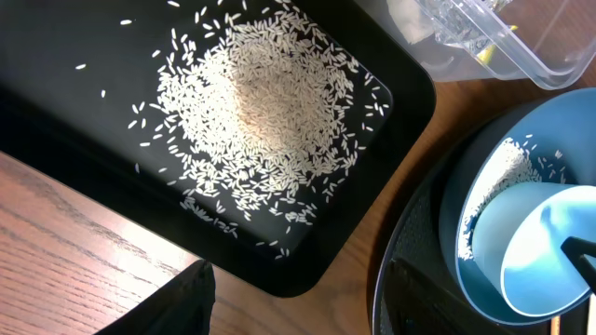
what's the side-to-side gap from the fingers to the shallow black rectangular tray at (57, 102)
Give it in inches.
Left: 6.2 inches.
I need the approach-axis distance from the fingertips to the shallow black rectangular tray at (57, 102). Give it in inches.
4.8 inches.
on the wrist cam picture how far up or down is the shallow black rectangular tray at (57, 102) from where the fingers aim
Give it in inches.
Up: 1.0 inches.
